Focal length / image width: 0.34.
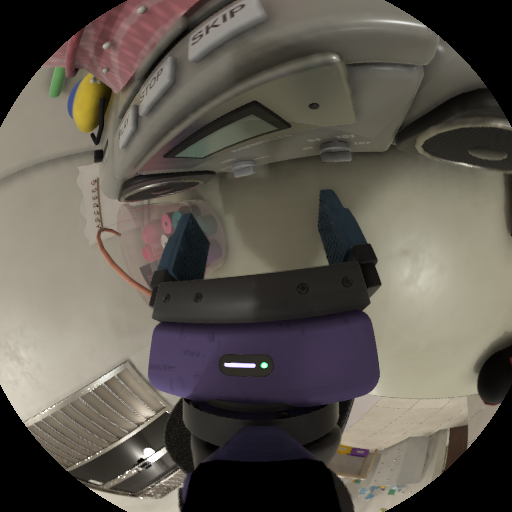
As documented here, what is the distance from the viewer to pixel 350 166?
0.433 feet

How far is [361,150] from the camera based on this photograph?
0.107 metres

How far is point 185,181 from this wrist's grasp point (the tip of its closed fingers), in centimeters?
9.4

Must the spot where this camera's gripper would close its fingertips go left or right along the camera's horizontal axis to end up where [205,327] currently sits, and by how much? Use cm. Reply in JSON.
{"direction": "left", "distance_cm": 2.1}

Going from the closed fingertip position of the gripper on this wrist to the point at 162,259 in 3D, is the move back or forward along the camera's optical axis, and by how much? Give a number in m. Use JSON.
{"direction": "back", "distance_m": 0.031}

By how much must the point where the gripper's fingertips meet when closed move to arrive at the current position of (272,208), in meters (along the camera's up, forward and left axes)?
(0.027, 0.068, -0.018)

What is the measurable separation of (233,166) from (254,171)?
0.064 ft

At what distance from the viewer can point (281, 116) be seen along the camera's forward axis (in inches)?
2.07

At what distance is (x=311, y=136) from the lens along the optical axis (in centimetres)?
8.5

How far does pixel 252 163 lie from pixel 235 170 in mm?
20

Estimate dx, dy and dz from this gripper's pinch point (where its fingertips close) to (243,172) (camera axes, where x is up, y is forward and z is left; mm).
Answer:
(48, 18, 13)

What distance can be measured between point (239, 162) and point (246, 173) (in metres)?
0.013

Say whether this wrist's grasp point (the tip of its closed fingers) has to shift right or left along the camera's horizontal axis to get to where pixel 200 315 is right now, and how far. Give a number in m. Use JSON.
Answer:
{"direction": "left", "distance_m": 0.024}

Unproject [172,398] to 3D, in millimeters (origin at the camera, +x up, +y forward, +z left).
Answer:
(-688, 562, 403)

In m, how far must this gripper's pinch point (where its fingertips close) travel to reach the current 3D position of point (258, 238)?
0.094

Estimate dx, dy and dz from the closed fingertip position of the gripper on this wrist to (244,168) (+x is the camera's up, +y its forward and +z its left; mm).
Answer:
(52, 16, 12)

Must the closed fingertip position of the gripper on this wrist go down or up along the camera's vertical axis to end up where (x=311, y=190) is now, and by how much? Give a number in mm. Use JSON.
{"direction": "up", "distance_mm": 39}

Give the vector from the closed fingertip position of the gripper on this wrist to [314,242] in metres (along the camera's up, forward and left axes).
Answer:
(-0.014, 0.053, -0.063)

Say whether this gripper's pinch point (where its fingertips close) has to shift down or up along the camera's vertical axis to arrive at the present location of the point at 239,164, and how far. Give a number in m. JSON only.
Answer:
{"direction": "up", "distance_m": 0.052}

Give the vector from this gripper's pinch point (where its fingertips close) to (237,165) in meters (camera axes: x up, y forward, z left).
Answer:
(0.051, 0.009, 0.018)
